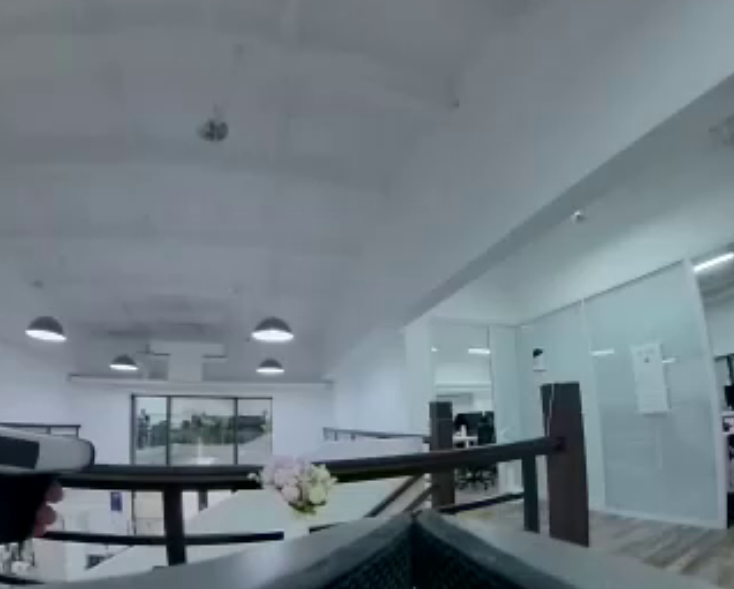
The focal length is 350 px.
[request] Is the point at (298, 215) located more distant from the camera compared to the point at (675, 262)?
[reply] Yep.
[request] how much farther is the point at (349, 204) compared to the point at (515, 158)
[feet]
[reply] 7.2 ft.
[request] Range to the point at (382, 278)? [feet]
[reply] 12.9 ft.
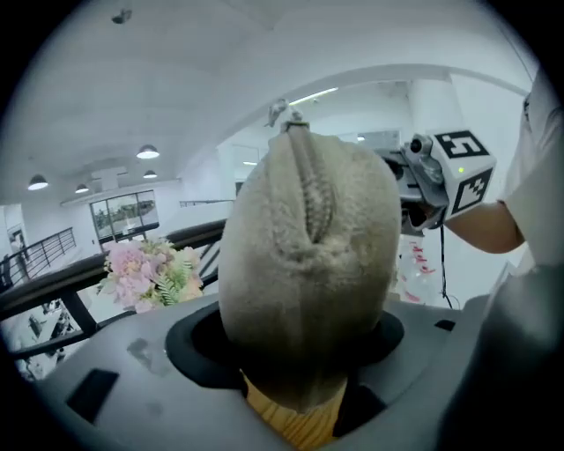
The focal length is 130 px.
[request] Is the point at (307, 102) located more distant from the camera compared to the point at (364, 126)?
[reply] Yep.
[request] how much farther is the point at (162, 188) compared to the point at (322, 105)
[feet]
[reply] 7.4 ft.
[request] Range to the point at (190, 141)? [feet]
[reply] 9.1 ft.
